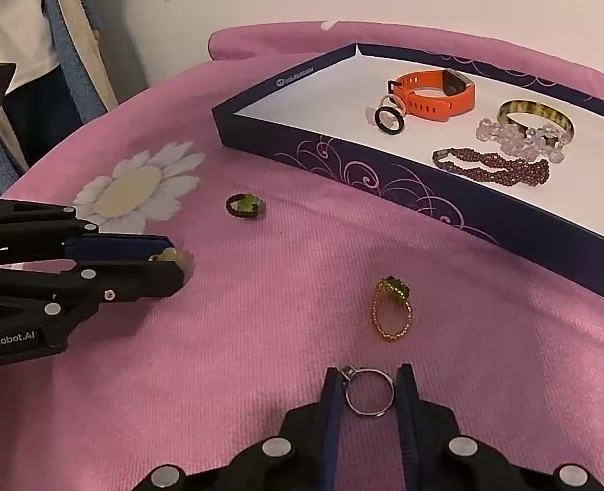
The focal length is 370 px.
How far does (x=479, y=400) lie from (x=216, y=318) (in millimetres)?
114

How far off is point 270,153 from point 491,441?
8.32 inches

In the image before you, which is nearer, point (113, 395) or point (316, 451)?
point (316, 451)

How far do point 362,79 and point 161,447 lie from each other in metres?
0.33

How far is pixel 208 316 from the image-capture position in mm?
159

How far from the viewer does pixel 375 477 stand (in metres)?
0.10

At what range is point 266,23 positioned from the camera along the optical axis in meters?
0.50

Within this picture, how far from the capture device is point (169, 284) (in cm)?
16.9

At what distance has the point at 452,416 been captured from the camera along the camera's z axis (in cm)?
8.5

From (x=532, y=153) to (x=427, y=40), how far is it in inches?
8.85

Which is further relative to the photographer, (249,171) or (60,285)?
(249,171)

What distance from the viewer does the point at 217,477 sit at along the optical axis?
0.07 m

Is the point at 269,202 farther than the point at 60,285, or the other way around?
the point at 269,202

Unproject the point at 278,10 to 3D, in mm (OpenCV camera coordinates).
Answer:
(-53, -365, 480)

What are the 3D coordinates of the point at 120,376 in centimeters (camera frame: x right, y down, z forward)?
(-8.6, 5.6, 14.4)

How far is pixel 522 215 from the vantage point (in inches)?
5.28

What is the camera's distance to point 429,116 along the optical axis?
0.24 m

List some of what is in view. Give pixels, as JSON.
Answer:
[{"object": "gold ring", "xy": [392, 309]}, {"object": "thin silver ring", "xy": [369, 414]}]
